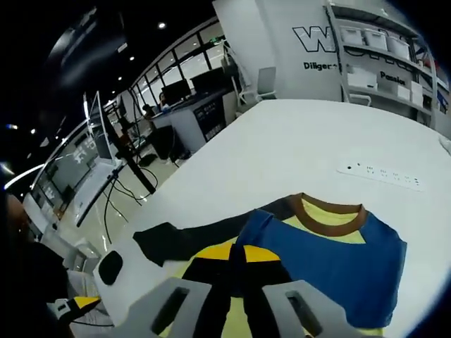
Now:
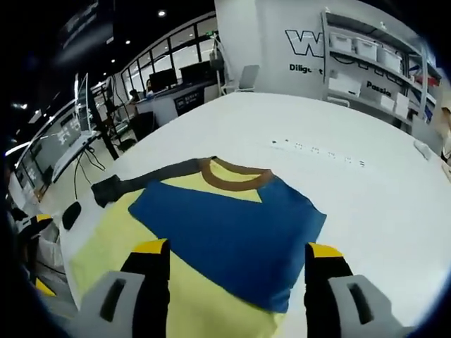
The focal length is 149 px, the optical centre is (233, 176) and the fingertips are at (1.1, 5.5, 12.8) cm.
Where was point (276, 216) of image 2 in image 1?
[378, 254]
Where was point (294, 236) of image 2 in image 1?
[395, 274]
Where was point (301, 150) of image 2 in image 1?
[373, 174]
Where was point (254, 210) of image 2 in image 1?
[362, 252]
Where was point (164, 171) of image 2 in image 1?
[254, 218]
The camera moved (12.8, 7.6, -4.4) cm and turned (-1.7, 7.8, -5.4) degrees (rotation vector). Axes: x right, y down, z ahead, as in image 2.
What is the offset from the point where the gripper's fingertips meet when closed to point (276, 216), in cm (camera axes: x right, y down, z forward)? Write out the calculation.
Same point in image 1: (378, 254)
Lens distortion: too large to triangulate
Depth by eye ~ 19.0 cm
Right of the camera ~ 5.8 cm
Down from the camera ~ 5.4 cm
From the fingertips = (right, down, depth) - fingertips = (5.8, 5.4, 19.0) - (1.1, 5.5, 12.8) = (4.7, -0.1, 6.2) cm
If I closed now, would that point be between the fingertips? no
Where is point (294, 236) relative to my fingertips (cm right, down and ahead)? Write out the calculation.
Same point in image 1: (395, 274)
Lens distortion: too large to triangulate
Depth by eye ~ 16.2 cm
Right of the camera ~ 7.5 cm
Down from the camera ~ 7.5 cm
From the fingertips = (right, down, depth) - fingertips = (7.5, 7.5, 16.2) - (1.1, 5.5, 12.8) = (6.4, 2.0, 3.4) cm
If I closed now, would that point be between the fingertips? no
